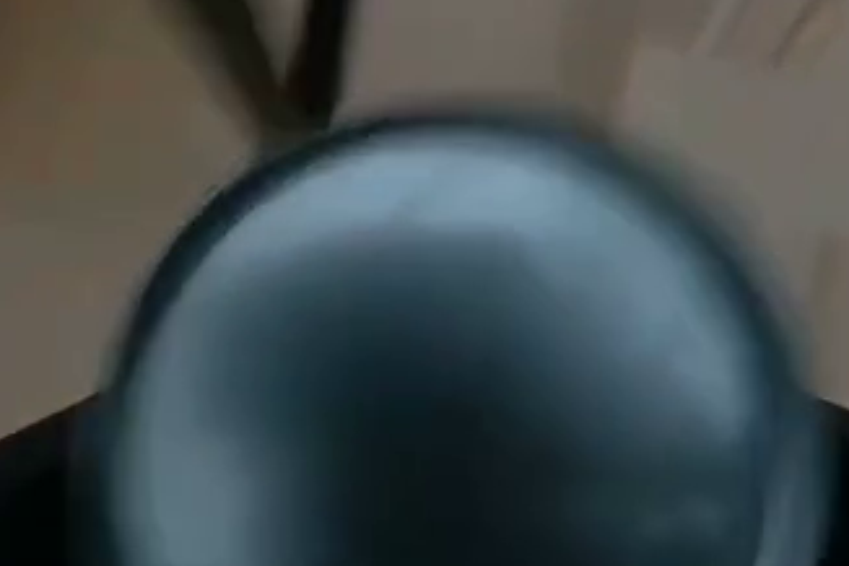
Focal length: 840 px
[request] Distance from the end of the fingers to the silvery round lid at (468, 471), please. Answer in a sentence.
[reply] Distance from the claw tips to the silvery round lid at (468, 471) is estimated at 3.2 cm.
